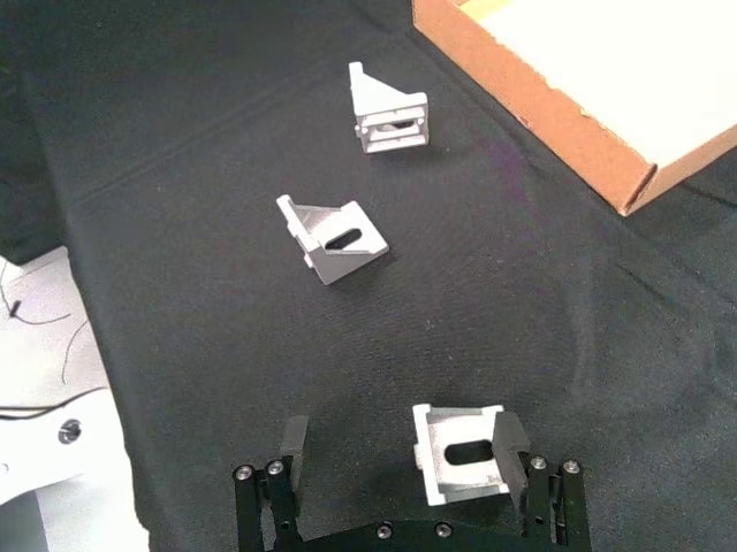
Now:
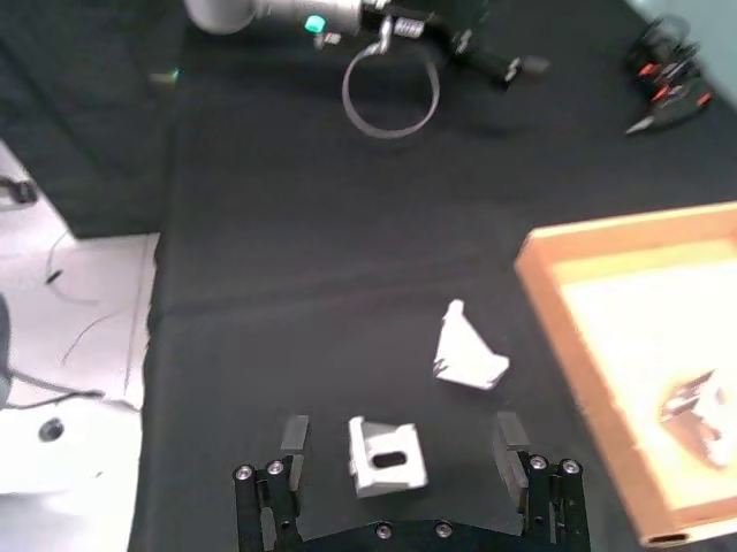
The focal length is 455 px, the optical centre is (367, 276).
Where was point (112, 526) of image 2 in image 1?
hidden
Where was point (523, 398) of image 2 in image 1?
[463, 137]
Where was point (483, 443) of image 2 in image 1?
[436, 191]
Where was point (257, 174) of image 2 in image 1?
[112, 47]
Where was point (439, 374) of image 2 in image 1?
[369, 147]
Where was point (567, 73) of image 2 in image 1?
out of view
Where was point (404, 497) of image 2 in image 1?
[374, 267]
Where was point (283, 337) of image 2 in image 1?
[198, 180]
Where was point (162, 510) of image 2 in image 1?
[135, 375]
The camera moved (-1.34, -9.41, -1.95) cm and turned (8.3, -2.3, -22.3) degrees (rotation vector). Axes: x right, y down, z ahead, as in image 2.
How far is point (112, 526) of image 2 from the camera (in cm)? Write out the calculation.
In image 1: hidden, so can't triangulate
Depth by eye ≈ 52.8 cm
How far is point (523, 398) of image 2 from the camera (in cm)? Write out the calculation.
In image 1: (463, 137)
Lens distortion: small
Without the rotation = (463, 137) rotated by (-8.3, 2.3, 22.3) degrees = (512, 253)
Shift in y = 253 - 398 = -145 px
Pixels from centre = 253 - 276 = -23 px
Depth = (focal length · move down - pixels from centre · move ahead) / shift = (455 · (-9.41) - (-23) · (-1.95)) / (-145) = (-4281.55 - 44.85) / (-145) = -4326.4 / (-145) = 29.8 cm
